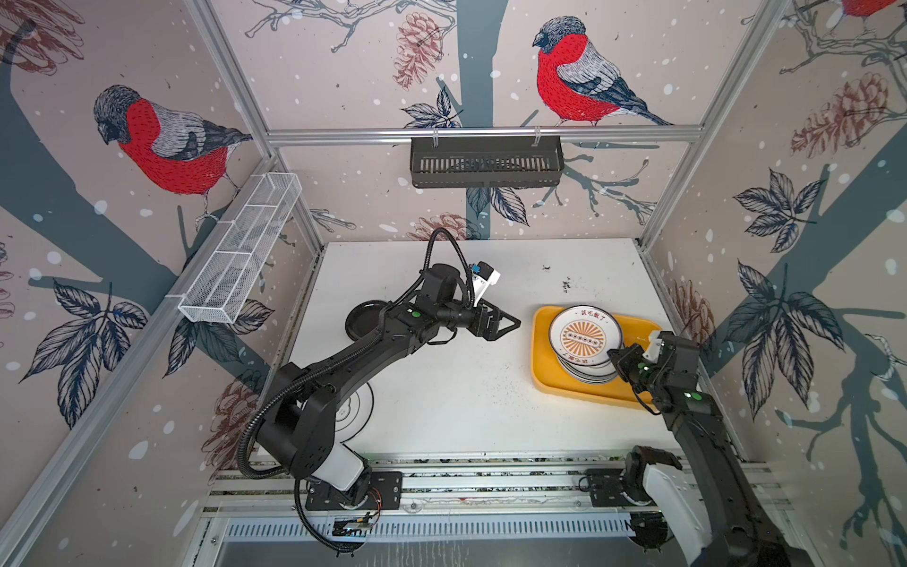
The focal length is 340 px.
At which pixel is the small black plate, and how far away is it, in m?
(357, 316), 1.020 m
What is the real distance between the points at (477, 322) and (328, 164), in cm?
69.6
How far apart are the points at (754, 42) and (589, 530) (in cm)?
111.4
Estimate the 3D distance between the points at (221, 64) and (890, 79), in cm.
125.1
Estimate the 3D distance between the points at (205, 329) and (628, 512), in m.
0.989
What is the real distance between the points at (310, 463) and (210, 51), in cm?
88.6
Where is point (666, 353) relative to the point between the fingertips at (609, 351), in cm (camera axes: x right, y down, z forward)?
2.6, -4.1, -19.4
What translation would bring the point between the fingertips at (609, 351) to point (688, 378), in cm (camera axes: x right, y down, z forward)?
5.0, -0.3, -22.0
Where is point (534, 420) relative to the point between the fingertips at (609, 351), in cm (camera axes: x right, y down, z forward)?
-18.3, 17.1, 0.7
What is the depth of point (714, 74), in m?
0.851
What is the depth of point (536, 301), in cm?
107.1
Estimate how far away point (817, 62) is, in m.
0.647
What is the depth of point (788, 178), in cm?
69.4
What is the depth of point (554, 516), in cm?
72.6
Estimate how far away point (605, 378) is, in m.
0.858
